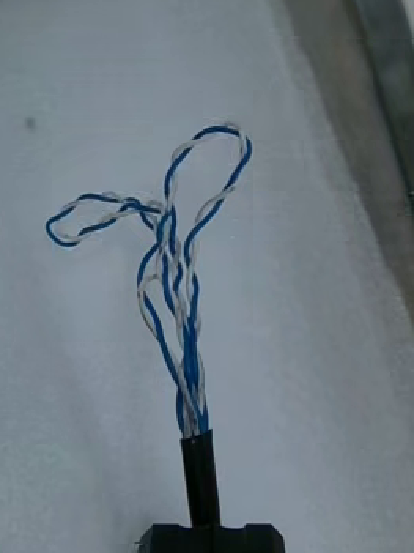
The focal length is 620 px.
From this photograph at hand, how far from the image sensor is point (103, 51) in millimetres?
149

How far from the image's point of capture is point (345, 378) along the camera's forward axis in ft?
0.59

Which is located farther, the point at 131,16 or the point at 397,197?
the point at 397,197

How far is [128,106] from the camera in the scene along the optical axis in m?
0.15

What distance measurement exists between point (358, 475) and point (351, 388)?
0.03 metres

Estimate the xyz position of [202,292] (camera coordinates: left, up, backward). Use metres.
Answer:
(0.001, -0.004, -0.167)

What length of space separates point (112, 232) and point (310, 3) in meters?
0.08

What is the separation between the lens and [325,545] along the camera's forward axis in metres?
0.19

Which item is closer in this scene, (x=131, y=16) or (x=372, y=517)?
(x=131, y=16)

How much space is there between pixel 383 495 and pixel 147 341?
0.09 metres

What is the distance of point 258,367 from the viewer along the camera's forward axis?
174 millimetres

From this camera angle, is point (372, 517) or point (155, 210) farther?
point (372, 517)

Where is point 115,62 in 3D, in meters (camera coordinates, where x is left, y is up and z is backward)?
(0.022, 0.053, -0.150)

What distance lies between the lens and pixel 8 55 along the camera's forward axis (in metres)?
0.14

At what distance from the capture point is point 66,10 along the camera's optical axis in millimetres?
146

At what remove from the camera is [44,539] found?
0.560ft
